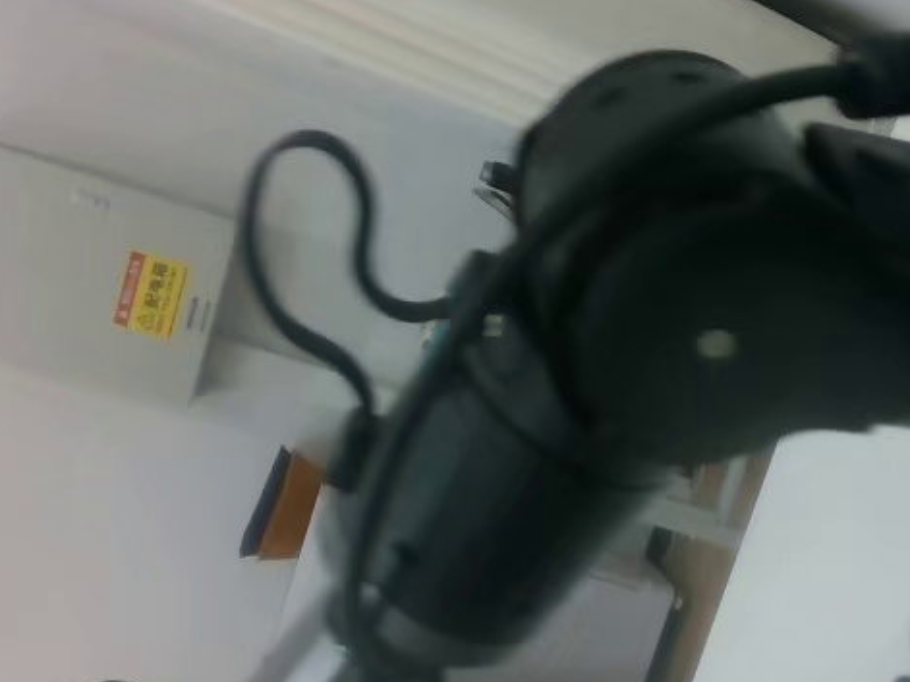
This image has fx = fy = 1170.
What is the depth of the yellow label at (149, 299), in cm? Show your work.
True span ~ 19.7 cm
Endpoints: (141, 332), (160, 257)
Span in pixels = sqrt((160 - 141)**2 + (332 - 257)**2) = 77 px
Depth = focal length * true span / span in pixels = 1170 * 19.7 / 77 = 299.3 cm
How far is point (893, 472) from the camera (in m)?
0.704
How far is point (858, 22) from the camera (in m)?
0.914
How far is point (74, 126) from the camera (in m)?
2.787
